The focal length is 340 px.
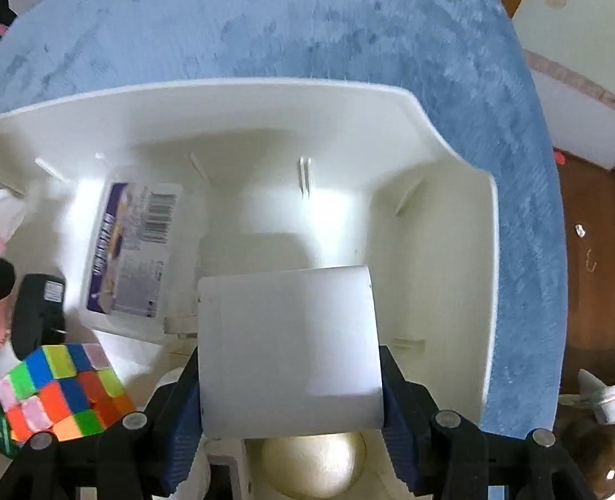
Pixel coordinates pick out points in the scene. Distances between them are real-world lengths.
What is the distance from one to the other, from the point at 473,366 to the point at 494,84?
0.714 feet

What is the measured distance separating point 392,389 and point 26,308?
0.208 meters

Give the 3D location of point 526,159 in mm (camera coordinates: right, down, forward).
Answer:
(149, -63, 191)

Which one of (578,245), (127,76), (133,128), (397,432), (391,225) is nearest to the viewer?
(397,432)

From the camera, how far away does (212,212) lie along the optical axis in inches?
7.33

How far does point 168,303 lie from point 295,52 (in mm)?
190

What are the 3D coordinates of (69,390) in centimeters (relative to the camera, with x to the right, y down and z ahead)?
(-11.0, 6.4, 11.9)

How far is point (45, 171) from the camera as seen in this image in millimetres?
180

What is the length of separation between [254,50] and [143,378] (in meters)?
0.232

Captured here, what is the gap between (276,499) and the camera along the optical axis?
0.474 feet

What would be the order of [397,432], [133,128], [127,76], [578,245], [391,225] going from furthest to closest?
[578,245]
[127,76]
[391,225]
[133,128]
[397,432]

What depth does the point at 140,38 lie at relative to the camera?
23.1cm

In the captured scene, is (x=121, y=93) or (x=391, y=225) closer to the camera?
(x=121, y=93)

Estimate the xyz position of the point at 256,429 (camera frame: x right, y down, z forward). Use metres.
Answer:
(-0.014, 0.051, 0.087)

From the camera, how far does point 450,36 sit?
219mm

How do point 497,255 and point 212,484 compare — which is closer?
point 497,255

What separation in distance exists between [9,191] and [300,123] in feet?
0.770

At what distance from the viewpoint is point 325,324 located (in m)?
0.093

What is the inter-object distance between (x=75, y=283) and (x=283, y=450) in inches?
6.35

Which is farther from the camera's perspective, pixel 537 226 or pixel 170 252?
pixel 537 226

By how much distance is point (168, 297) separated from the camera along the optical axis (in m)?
0.144

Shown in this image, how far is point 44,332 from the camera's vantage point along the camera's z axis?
0.501ft

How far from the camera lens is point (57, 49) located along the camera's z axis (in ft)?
0.791
